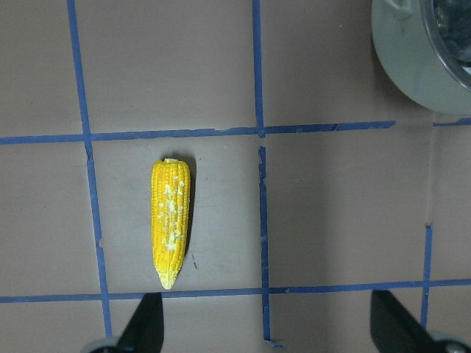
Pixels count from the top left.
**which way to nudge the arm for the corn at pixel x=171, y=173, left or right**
left

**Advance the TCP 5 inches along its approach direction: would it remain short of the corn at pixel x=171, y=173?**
Yes

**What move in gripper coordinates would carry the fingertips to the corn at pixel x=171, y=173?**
3.9 inches left; 1.3 inches up; 11.1 inches forward

